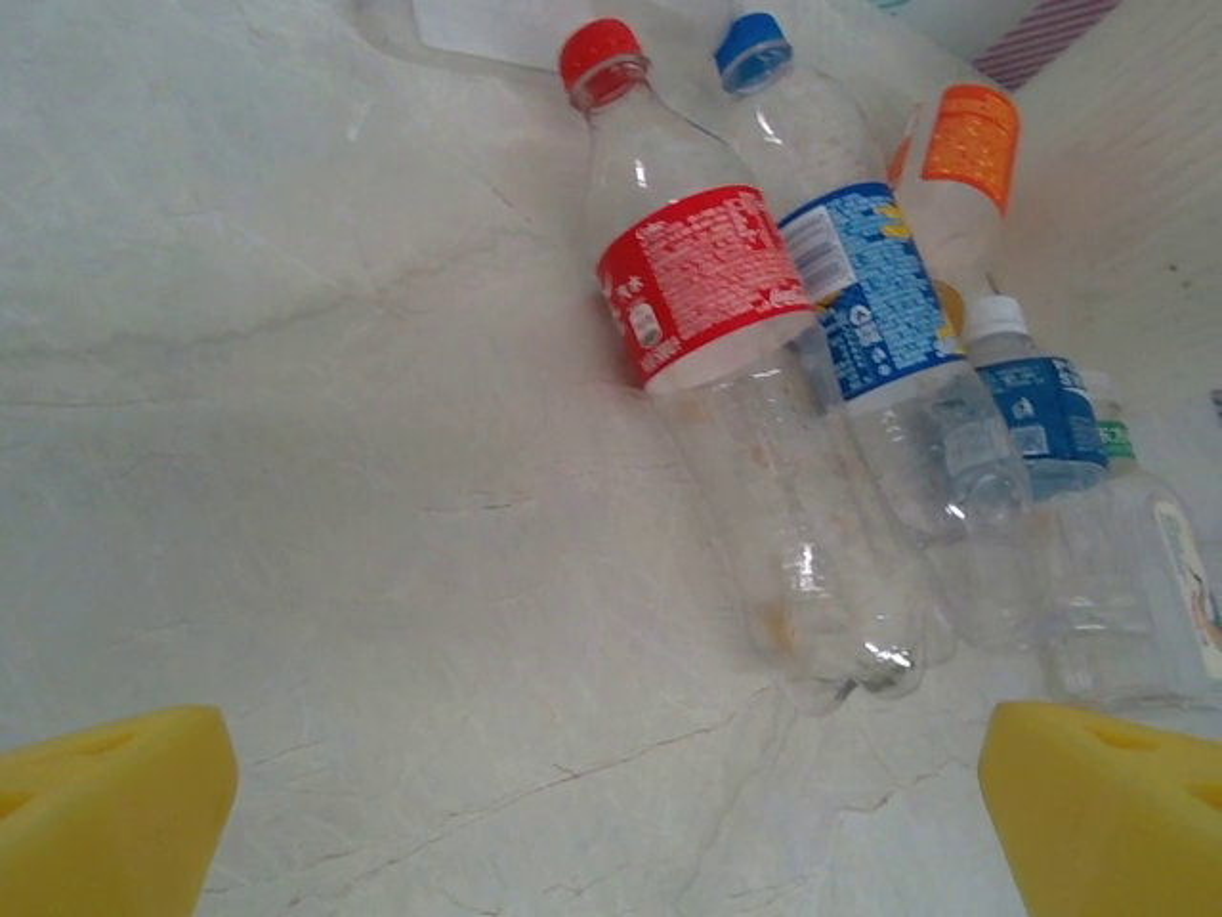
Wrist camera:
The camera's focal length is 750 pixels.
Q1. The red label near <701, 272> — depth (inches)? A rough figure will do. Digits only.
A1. 9

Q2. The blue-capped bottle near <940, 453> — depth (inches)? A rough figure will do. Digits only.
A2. 11

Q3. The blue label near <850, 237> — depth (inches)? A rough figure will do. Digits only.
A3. 11

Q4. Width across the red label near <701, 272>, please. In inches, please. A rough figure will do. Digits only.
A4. 2

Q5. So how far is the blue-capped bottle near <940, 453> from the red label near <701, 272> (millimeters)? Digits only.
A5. 115

